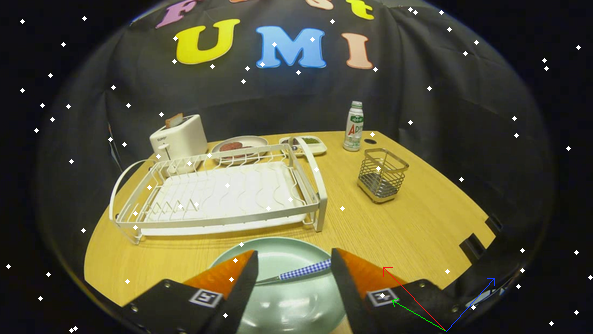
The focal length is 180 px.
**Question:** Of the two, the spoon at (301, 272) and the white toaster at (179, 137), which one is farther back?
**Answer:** That would be the white toaster.

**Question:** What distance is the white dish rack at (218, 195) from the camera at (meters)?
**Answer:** Somewhere near 0.361 meters.

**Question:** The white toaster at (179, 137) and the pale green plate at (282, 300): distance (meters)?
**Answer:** Roughly 0.483 meters in a straight line.

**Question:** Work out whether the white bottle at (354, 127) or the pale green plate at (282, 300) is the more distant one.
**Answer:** The farther one is the white bottle.

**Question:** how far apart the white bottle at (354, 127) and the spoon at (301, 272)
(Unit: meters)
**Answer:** Roughly 0.512 meters.

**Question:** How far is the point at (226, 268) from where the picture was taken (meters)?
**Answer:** 0.096 meters.

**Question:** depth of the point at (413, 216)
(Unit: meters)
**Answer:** Depth: 0.289 meters.

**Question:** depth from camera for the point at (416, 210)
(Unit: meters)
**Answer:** I'd say 0.302 meters.

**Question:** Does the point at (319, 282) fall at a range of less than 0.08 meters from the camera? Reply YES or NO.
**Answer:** NO

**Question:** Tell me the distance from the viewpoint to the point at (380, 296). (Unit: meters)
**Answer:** It's roughly 0.055 meters from the lens.

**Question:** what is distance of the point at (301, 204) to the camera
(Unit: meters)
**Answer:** About 0.340 meters from the camera.

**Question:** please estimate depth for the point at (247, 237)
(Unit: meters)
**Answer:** Roughly 0.260 meters from the viewpoint.

